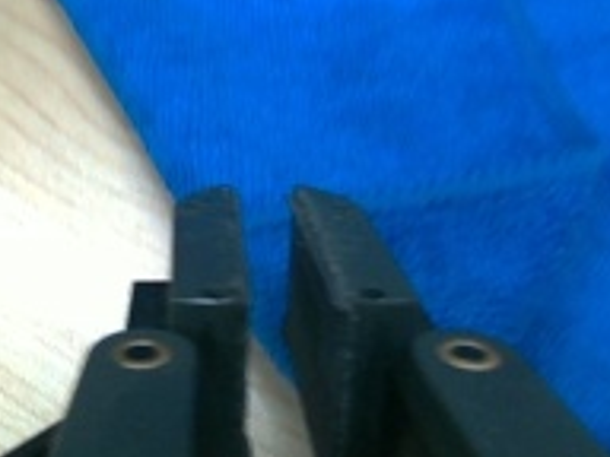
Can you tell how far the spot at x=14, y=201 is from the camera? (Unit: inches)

roughly 6.0 inches

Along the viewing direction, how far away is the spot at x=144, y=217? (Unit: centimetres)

roughly 15.3 centimetres

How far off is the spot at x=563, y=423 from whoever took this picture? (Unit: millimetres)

roughly 65 millimetres

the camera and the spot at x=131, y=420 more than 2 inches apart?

yes

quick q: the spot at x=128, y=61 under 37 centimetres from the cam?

yes

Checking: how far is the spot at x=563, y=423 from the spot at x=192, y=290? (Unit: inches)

roughly 1.5 inches

